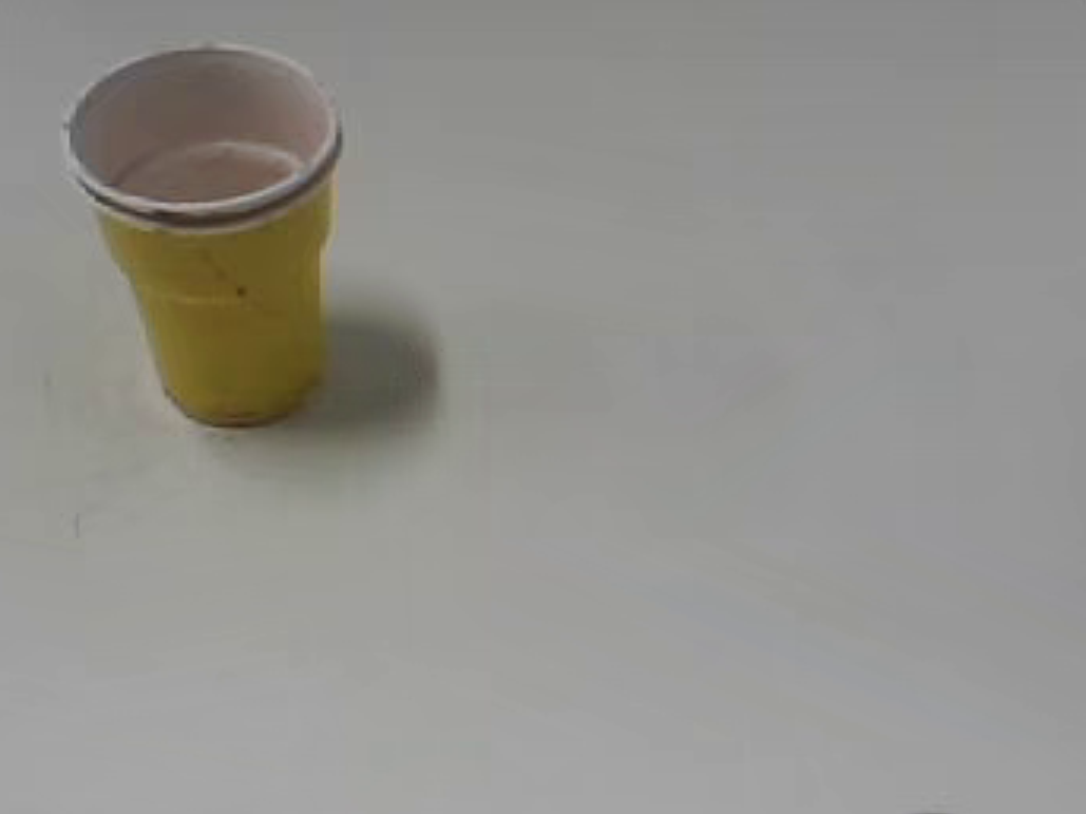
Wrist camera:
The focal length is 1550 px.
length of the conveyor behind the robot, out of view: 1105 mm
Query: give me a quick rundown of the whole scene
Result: A yellow cup with a white rim and a pale interior stands upright on a plain grey surface, toward the upper left of the view. It casts a soft shadow to its right. The rest of the surface is basically empty.
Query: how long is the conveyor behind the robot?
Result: The conveyor behind the robot is 1105 mm long.
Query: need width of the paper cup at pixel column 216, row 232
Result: Approximately 5.7 centimetres
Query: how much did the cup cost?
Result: I can't tell the cup's price from a photo.
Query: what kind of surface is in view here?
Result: A plain, light grey surface
